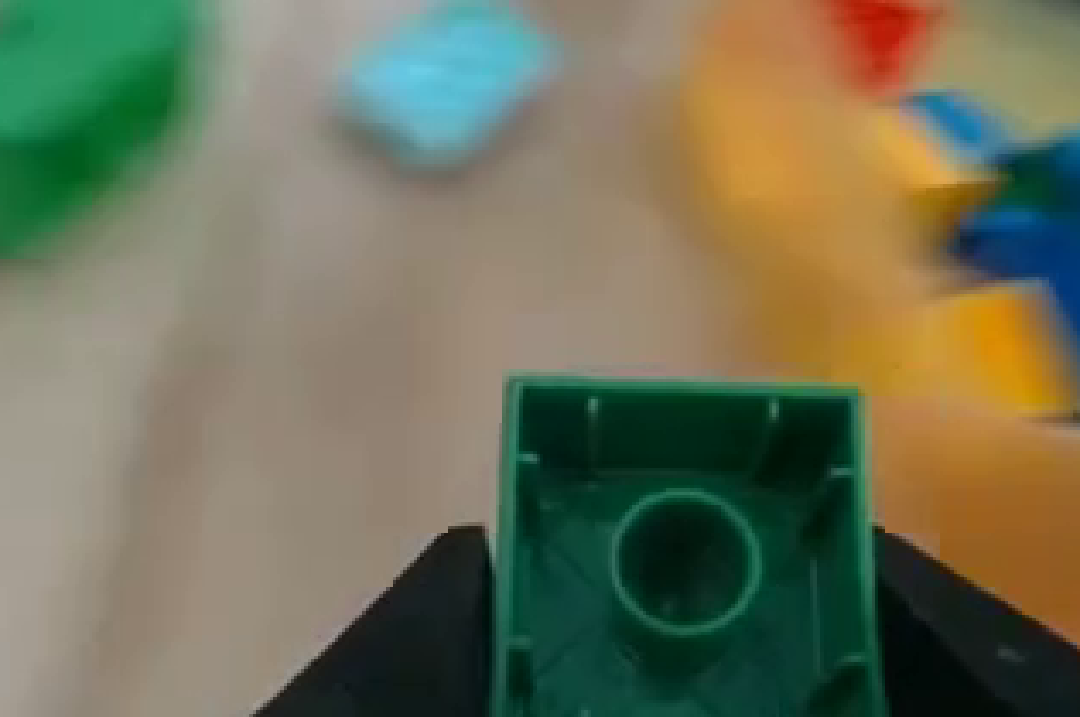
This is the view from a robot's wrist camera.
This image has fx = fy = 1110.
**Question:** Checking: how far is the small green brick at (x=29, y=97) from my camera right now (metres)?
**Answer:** 0.189 metres.

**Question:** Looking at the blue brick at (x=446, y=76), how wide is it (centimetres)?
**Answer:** 3.6 centimetres.

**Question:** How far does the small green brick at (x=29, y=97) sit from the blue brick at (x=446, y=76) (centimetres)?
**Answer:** 11.0 centimetres.

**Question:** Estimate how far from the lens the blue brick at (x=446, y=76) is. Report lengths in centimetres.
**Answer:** 27.5 centimetres.

